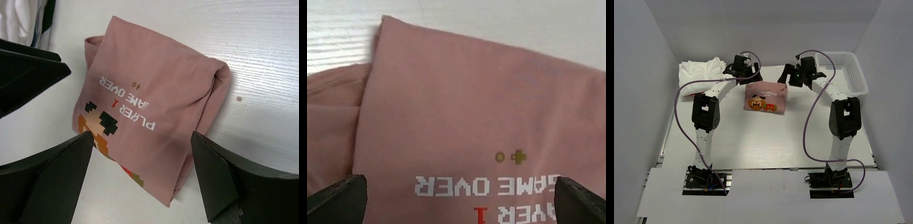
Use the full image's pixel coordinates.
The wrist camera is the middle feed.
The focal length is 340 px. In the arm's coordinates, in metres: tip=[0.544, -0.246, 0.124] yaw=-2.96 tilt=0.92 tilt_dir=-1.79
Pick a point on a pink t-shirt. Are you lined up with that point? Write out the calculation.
Pink t-shirt: pixel (495, 133)
Where the gripper would land, going straight down: (409, 164)
Gap right in the image ≈ 0.062 m
Gap up in the image ≈ 0.019 m
Image right, in the arm's axes = (cos(yaw), sin(yaw)) = (cos(-2.96), sin(-2.96)) = (-0.984, -0.181)
Image up, in the arm's axes = (-sin(yaw), cos(yaw)) = (0.181, -0.984)
Move = gap right × image right + gap up × image up = 0.062 × (-0.984, -0.181) + 0.019 × (0.181, -0.984) = (-0.058, -0.030) m
Goal = tip + move = (0.544, -0.246) + (-0.058, -0.030) = (0.486, -0.276) m
Distance to move = √((-0.058)² + (-0.030)²) = 0.065 m
Lined up (within 0.02 m)? 0.065 ≥ 0.02, so no
